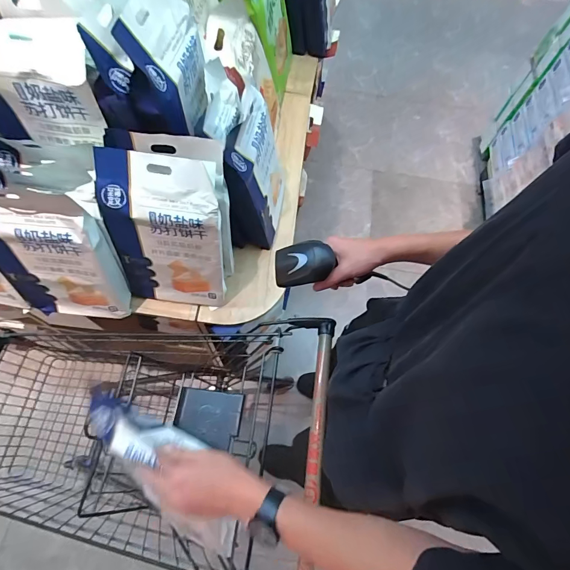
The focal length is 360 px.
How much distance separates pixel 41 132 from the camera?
63.3 centimetres

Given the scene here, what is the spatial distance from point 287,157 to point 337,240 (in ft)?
1.80

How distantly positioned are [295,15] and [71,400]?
4.479 ft

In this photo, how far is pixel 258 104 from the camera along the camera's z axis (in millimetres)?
735

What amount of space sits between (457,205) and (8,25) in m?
1.94

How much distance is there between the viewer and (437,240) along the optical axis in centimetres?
53.7

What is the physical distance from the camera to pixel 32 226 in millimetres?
604

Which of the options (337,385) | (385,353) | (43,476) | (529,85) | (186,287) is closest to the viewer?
(385,353)

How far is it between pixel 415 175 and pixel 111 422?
77.65 inches

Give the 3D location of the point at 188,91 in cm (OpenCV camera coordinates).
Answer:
(-17.5, -35.3, 64.8)

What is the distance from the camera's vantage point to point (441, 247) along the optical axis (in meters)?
0.54

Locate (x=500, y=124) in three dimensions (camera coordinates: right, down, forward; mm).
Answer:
(1197, -892, 1973)

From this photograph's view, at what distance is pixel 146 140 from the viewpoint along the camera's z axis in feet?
1.96

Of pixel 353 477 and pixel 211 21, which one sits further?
pixel 211 21

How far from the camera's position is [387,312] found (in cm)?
54.6

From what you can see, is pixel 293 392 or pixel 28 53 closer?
pixel 28 53

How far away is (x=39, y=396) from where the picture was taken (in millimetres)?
968

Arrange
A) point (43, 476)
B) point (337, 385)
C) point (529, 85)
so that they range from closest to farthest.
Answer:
point (337, 385)
point (43, 476)
point (529, 85)

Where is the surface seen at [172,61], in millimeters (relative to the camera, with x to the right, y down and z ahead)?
(-187, -369, 586)

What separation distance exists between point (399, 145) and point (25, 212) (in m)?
1.99

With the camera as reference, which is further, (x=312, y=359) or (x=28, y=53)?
(x=312, y=359)

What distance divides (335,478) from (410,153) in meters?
1.99

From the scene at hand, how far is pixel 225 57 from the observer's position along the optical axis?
769 millimetres
